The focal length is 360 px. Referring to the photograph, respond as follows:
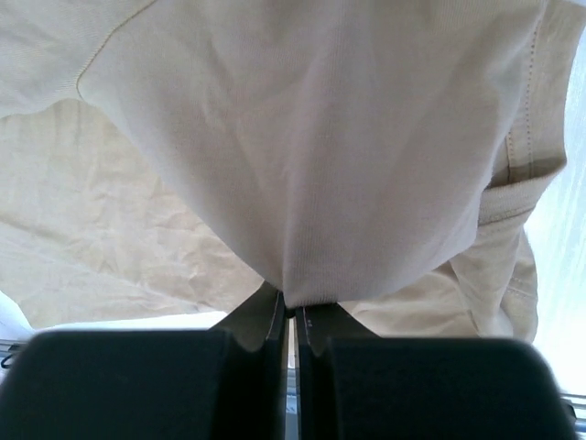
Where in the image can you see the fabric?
[310, 166]

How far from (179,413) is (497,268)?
0.19m

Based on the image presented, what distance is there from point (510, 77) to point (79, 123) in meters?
0.24

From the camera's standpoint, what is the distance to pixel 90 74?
18.4 centimetres

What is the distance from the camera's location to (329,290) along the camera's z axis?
112 millimetres

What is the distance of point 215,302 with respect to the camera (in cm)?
30.1

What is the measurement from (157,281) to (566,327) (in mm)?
328

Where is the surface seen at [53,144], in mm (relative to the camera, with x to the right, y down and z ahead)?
(-166, -56, 245)

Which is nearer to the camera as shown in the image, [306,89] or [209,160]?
[306,89]

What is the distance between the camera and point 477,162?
141 mm

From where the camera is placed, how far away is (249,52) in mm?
152

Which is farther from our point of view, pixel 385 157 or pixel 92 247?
pixel 92 247

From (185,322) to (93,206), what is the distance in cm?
16.4

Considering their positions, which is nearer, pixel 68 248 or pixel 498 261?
pixel 498 261

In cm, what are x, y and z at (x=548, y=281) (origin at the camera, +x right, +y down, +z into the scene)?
(16.2, 3.6, 22.6)

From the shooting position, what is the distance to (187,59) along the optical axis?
162 millimetres

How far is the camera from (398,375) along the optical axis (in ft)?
0.10

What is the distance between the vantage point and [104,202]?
0.27 m
